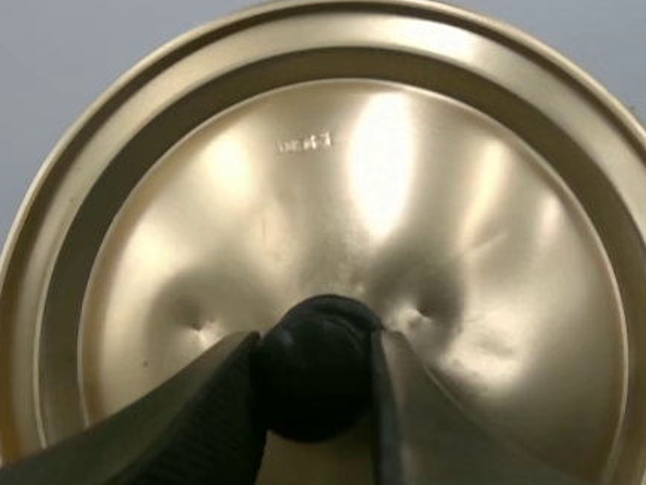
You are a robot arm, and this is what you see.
What distance separates pixel (298, 173) from the camera? Reply in plain English.
Answer: Its depth is about 6.4 inches.
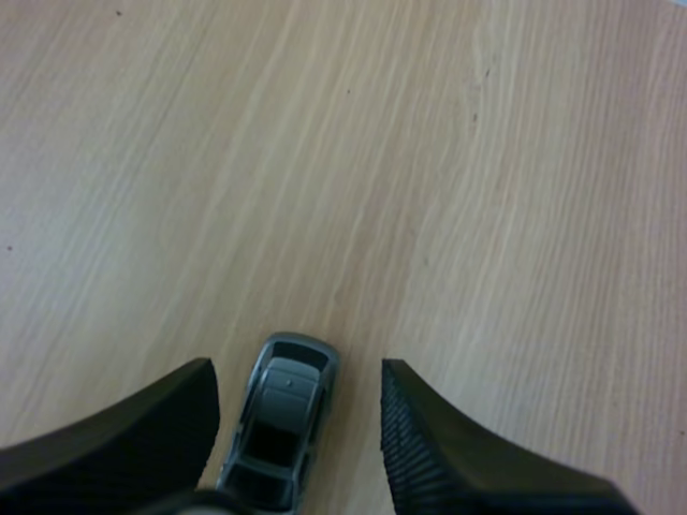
What distance separates the small grey toy car at pixel (280, 422) from the camera? Reply in plain English.
Answer: Its depth is about 4.7 inches.
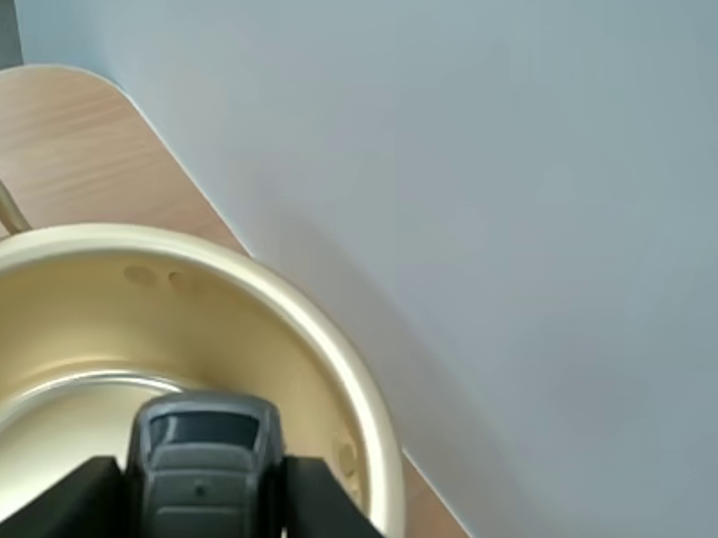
What distance separates the plain grey wall at pixel (514, 183) from the camera? Reply in plain English.
Answer: Its depth is about 7.9 inches.
